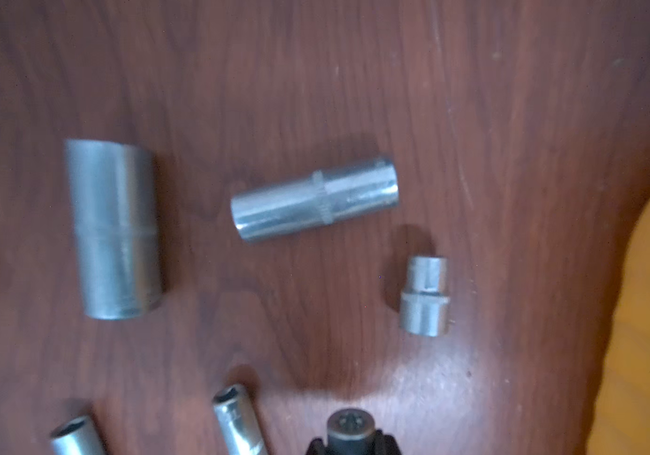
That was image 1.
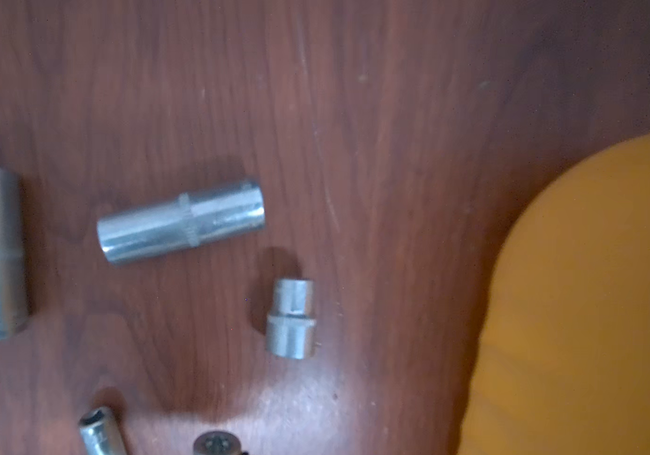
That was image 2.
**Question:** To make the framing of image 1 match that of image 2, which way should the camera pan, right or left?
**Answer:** right

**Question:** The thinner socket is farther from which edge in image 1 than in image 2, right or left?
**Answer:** left

